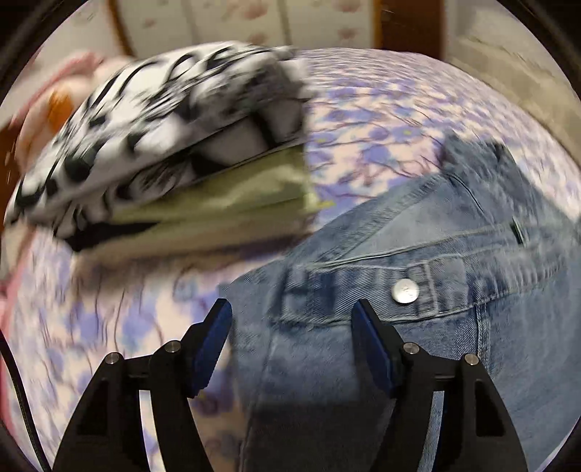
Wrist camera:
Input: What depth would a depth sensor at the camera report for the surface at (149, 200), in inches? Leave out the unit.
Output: 4.9
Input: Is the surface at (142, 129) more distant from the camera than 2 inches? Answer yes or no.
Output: yes
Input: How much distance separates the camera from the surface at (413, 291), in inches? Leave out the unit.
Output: 5.0
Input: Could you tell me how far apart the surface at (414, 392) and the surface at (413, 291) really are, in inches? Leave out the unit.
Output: 3.5
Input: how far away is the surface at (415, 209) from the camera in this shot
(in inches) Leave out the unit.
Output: 6.5
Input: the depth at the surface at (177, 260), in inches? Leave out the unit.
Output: 7.4
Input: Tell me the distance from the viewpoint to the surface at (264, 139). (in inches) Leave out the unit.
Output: 4.7
